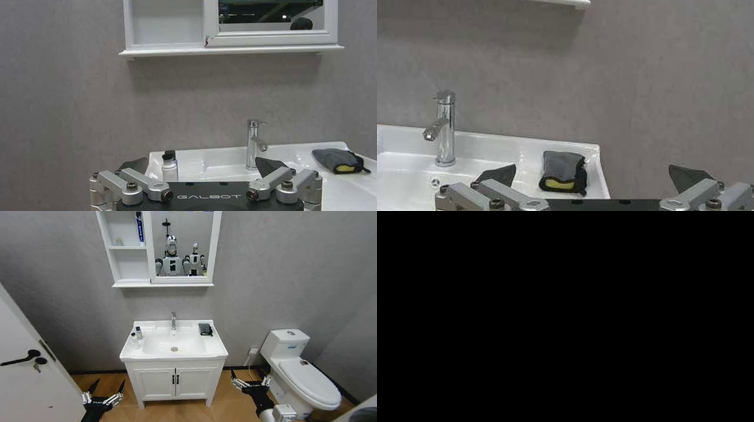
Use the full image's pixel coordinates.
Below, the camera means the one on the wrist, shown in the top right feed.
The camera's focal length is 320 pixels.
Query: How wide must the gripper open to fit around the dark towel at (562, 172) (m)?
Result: Just about 0.105 m.
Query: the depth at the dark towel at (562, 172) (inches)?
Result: The depth is 29.7 in.
